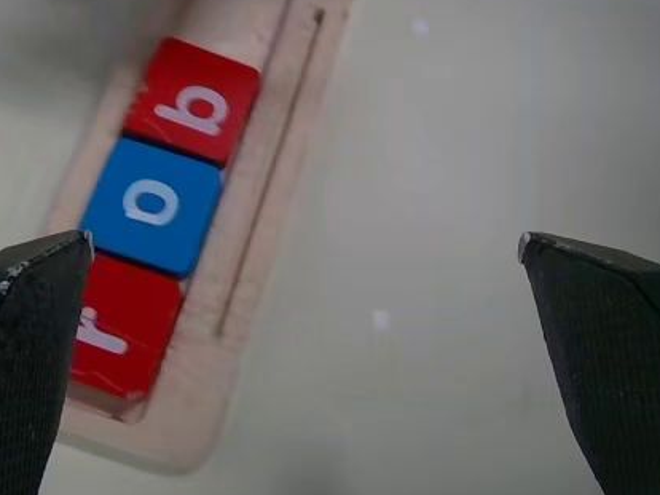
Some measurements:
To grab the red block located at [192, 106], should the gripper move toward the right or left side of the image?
left
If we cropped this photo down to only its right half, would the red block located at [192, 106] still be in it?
no
